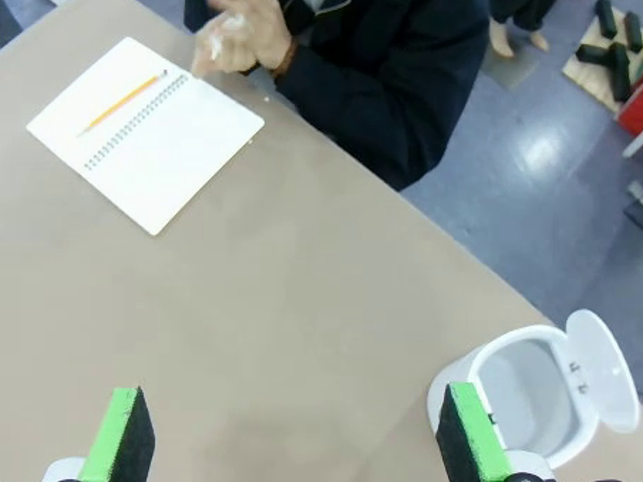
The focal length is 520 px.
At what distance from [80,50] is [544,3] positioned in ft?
5.762

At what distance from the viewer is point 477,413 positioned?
114 millimetres

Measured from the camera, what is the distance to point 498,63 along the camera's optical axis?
6.426 feet

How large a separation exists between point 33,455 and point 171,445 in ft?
0.555

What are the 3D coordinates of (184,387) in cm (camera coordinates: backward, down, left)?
(-53.7, 15.8, 15.1)

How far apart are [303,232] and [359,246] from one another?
0.068 metres

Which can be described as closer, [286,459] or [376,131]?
[286,459]

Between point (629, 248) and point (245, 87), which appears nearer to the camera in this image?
point (245, 87)

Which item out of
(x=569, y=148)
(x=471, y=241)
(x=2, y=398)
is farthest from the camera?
(x=569, y=148)

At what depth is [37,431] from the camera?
500 millimetres

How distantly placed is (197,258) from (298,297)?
12.8 centimetres

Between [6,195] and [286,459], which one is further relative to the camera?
[6,195]

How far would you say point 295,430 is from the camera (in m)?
0.528

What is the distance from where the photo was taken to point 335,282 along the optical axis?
598 millimetres

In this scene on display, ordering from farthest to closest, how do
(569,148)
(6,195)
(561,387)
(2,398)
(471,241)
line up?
1. (569,148)
2. (471,241)
3. (6,195)
4. (2,398)
5. (561,387)

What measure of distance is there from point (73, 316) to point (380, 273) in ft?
1.205

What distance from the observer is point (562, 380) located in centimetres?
46.1

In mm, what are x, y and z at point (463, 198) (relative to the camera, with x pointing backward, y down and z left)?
(-1693, -147, -473)

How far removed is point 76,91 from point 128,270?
0.981 ft

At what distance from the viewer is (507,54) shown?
1.963m

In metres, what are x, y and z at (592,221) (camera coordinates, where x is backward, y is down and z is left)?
(-1.719, -0.086, -0.988)

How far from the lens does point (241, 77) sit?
704 mm

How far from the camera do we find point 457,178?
1.719 meters
